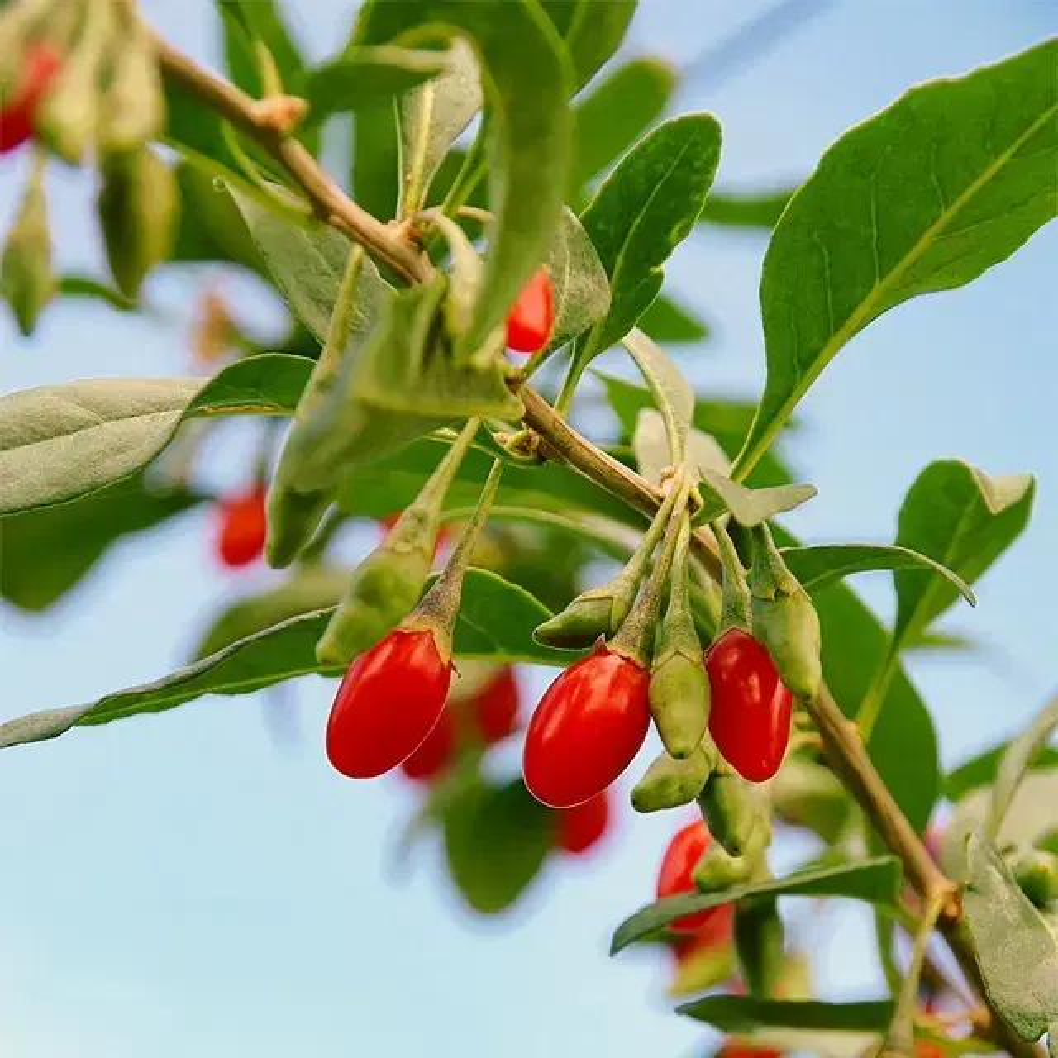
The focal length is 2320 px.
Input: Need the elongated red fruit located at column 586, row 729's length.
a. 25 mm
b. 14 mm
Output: b
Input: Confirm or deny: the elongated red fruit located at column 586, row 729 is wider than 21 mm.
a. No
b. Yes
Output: a
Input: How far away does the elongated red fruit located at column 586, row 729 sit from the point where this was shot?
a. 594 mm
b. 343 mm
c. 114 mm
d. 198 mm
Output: d
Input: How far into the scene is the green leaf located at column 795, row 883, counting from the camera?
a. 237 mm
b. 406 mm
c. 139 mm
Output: a
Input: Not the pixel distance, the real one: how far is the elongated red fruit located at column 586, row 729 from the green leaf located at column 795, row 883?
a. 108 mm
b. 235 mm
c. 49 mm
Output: c
